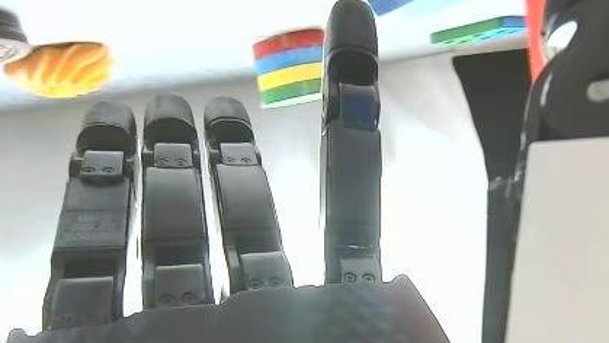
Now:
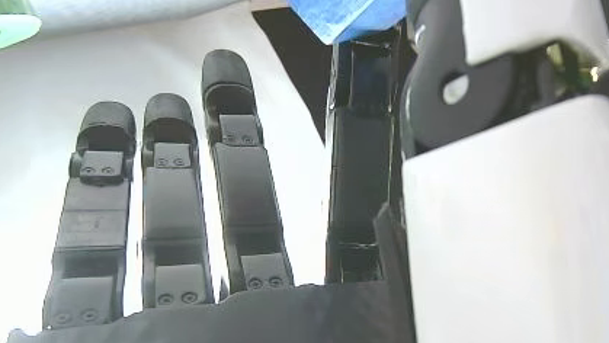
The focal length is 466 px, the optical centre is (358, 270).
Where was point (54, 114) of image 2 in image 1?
[294, 142]
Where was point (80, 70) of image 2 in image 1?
[317, 109]
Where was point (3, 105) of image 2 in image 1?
[262, 131]
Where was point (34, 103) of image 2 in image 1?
[282, 133]
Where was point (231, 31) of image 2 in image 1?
[431, 83]
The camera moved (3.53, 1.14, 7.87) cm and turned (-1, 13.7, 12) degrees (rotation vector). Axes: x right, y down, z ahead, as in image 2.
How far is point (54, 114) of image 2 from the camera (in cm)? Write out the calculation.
Same point in image 1: (294, 142)
Lens distortion: too large to triangulate
Depth by eye ≈ 32.6 cm
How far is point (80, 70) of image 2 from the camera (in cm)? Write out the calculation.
Same point in image 1: (317, 109)
Lens distortion: too large to triangulate
Depth by eye ≈ 34.8 cm
